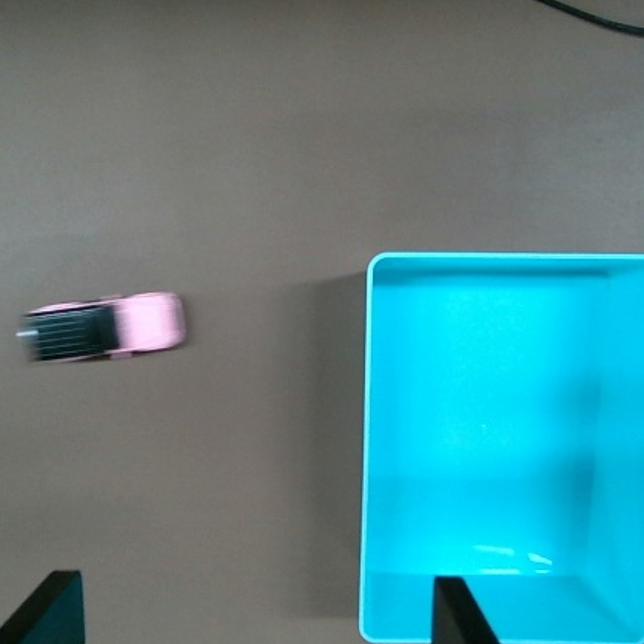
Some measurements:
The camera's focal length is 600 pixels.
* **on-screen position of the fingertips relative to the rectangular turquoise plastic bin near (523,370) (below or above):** below
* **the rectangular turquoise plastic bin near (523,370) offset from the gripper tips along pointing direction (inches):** 15
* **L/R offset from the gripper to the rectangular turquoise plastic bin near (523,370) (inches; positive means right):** +9
